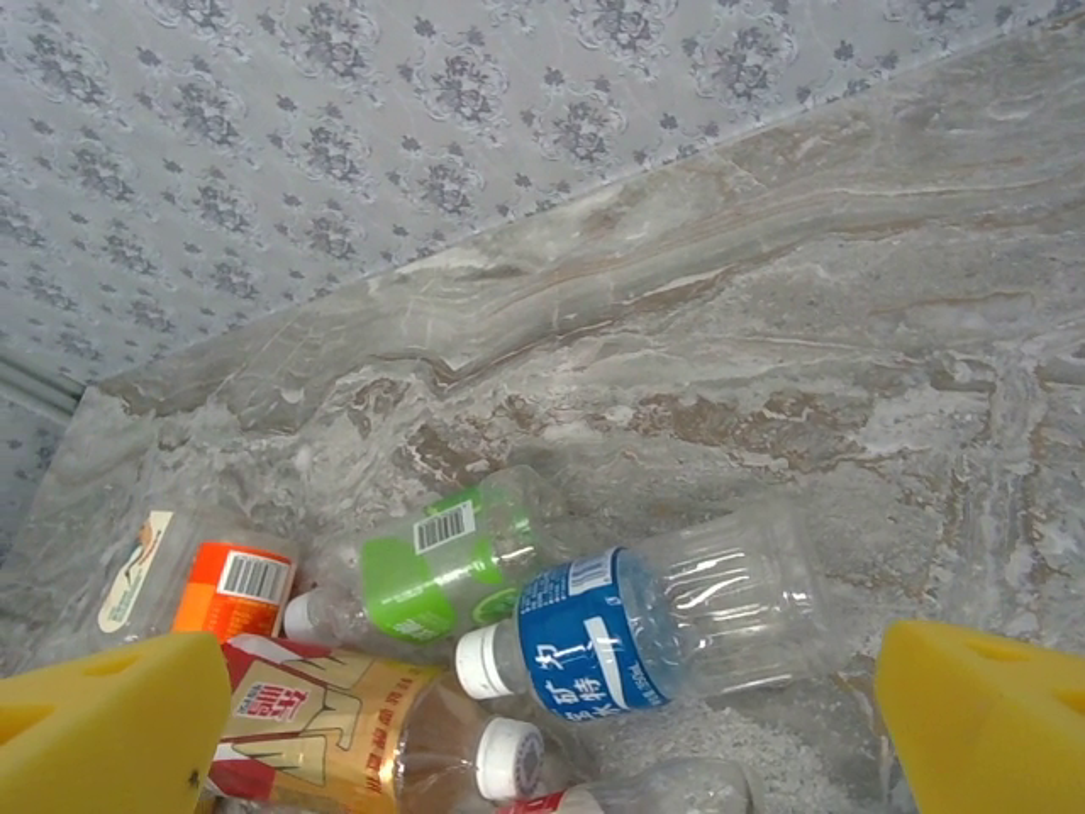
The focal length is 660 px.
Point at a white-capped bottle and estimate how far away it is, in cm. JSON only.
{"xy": [438, 572], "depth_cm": 30.8}
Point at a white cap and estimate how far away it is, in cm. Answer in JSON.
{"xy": [511, 747], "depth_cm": 26.3}
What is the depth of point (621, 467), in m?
0.357
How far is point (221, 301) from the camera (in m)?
0.625
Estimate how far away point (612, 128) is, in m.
0.465
